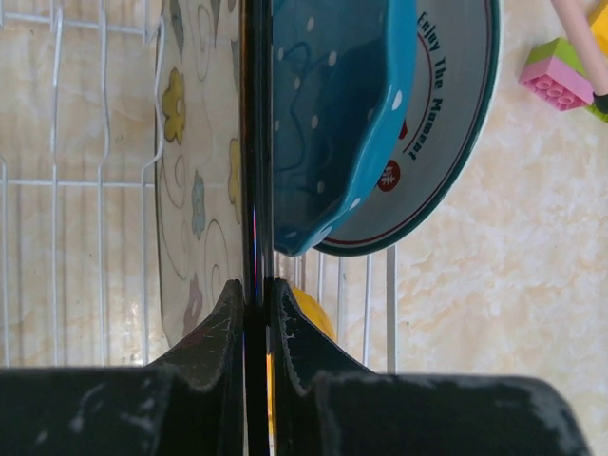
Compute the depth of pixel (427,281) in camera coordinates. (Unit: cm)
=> ~41.0 centimetres.
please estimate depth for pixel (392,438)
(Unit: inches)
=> ~1.2 inches.
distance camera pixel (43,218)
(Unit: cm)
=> ~28.9 centimetres.
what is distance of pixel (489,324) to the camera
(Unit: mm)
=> ~439 millimetres.
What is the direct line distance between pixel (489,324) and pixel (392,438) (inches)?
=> ~18.0 inches.
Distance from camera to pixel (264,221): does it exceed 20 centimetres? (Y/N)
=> N.
